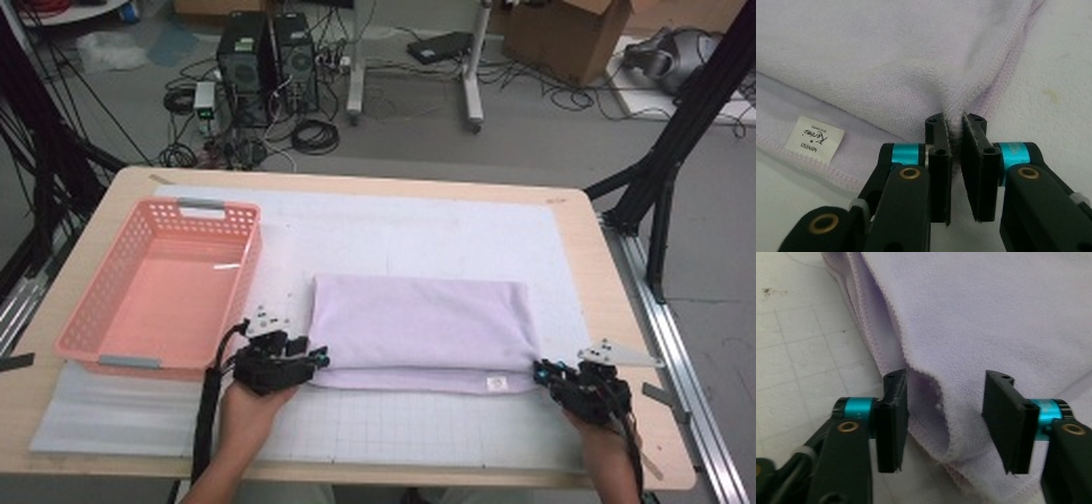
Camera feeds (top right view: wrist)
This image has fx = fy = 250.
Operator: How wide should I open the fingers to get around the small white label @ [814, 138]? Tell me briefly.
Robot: Around 21mm across.
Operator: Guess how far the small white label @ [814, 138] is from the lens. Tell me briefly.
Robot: Depth: 132mm.
